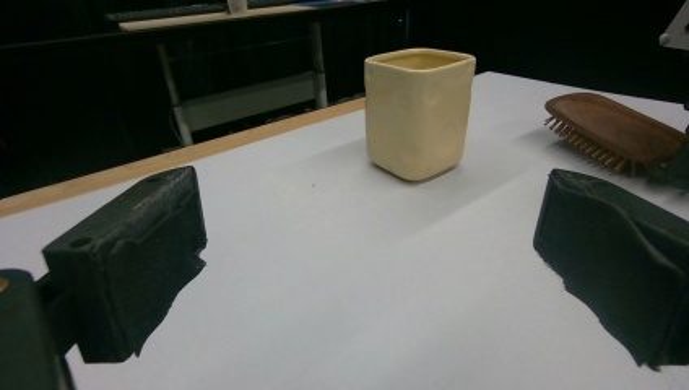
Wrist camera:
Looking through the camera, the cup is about 0.305m away.
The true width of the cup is 0.100m.
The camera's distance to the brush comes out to 0.349m.
